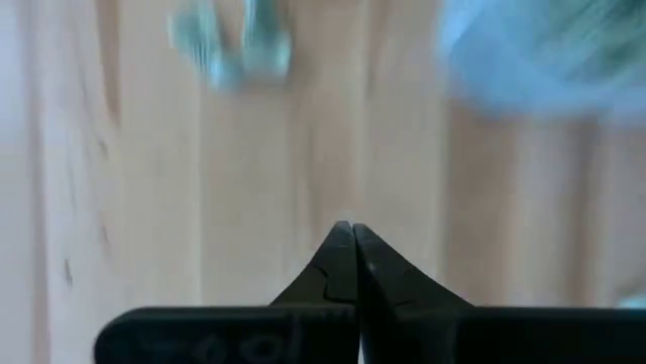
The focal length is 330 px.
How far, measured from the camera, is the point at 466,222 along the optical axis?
7.19 inches

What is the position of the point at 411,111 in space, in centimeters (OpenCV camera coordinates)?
(4.7, -4.1, 18.0)

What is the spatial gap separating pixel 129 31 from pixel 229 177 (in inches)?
3.78

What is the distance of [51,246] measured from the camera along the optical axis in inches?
7.17

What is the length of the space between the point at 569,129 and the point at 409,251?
112mm

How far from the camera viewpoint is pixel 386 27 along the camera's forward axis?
17.8cm

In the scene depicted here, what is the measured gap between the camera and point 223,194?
182 mm

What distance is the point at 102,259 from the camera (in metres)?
0.183

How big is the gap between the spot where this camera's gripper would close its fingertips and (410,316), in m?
0.054

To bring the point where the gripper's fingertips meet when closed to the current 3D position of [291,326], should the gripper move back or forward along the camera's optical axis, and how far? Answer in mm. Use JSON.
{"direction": "back", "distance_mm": 74}

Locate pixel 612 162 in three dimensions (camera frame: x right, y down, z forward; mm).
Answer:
(161, -13, 181)

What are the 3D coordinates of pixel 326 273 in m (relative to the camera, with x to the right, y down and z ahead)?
(0.000, 0.019, 0.072)

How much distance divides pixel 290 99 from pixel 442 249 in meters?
0.119

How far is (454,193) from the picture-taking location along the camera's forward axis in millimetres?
182

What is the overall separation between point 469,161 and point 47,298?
0.250 metres

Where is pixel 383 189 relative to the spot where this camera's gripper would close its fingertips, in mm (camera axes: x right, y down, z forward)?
(22, -17, 72)

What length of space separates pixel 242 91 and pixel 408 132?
94 mm

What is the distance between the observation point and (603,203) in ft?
0.597

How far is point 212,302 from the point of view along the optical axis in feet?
0.605

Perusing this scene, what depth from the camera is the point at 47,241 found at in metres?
0.182

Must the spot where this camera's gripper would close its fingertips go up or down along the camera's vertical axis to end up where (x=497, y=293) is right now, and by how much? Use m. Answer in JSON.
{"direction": "down", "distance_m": 0.042}

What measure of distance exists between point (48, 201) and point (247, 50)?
0.458 ft
